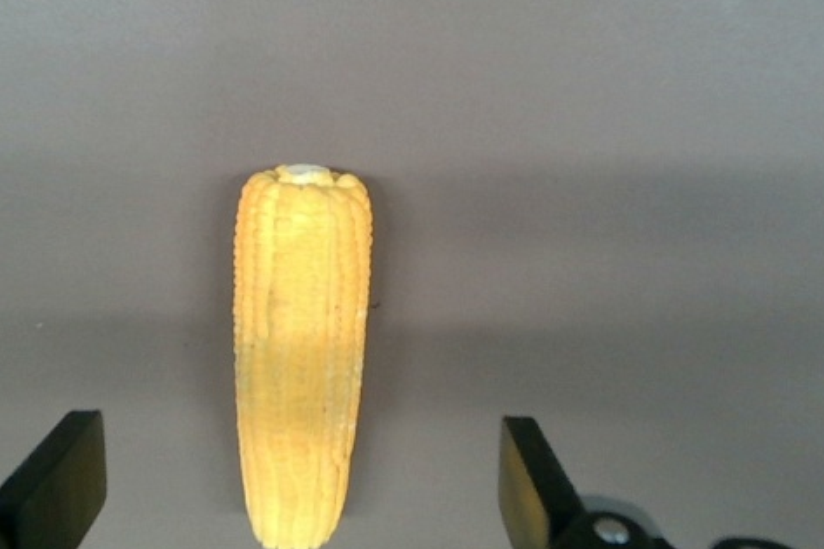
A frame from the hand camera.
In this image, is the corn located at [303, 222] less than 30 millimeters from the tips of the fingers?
No.
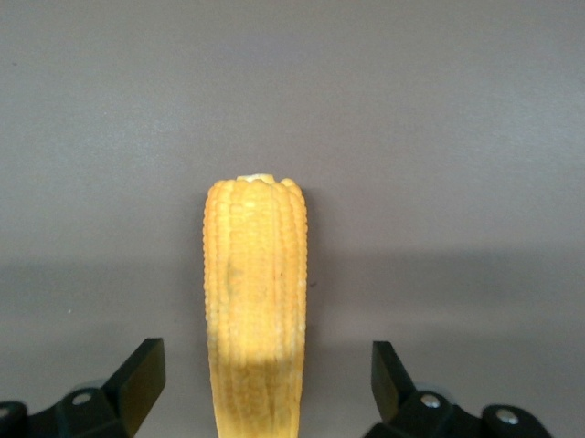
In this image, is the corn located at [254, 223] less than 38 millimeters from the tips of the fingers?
No.
